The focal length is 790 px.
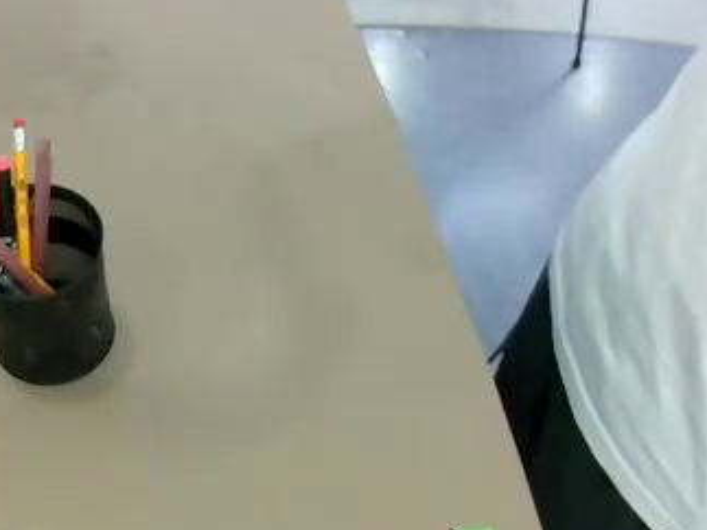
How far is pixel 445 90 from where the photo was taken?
2.198 meters

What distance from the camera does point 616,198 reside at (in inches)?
25.01

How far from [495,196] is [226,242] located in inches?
59.05

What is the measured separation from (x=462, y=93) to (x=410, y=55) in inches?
7.78

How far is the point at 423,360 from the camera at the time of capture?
528mm

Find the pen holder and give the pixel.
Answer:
[47,290]

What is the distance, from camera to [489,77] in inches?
89.72

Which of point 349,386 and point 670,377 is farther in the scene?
point 670,377

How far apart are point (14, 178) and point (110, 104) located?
0.215 metres

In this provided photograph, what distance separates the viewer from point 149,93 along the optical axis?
641 mm

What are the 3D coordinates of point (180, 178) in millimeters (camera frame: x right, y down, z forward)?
(-129, -66, 588)

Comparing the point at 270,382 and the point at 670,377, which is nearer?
the point at 270,382

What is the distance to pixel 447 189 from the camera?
6.453 feet

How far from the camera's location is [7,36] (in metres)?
0.661

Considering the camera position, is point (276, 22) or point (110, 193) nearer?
point (110, 193)

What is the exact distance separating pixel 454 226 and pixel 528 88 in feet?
2.109

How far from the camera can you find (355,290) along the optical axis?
55.3 cm

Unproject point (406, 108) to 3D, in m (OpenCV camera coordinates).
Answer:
(0.148, -0.421, 2.123)
